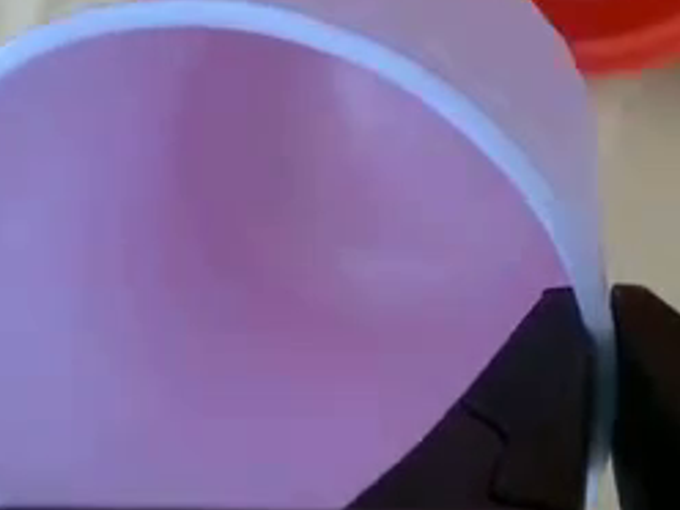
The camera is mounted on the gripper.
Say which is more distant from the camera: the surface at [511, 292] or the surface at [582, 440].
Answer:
The surface at [511, 292].
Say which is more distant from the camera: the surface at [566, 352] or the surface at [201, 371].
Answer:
The surface at [201, 371].
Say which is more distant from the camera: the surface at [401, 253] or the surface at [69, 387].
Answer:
The surface at [401, 253].
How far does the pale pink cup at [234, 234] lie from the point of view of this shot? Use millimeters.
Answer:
Around 154 millimeters.
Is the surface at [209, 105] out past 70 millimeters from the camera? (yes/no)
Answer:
Yes.
